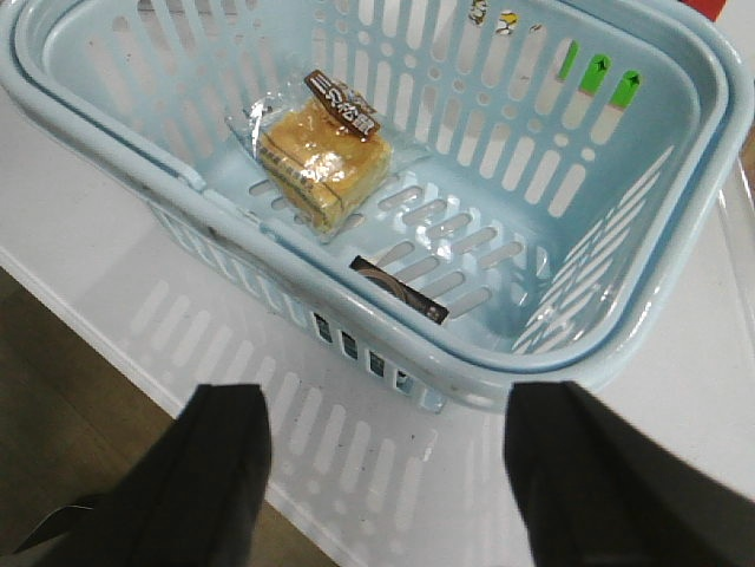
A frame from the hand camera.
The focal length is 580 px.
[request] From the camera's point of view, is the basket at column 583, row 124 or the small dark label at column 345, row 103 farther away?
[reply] small dark label
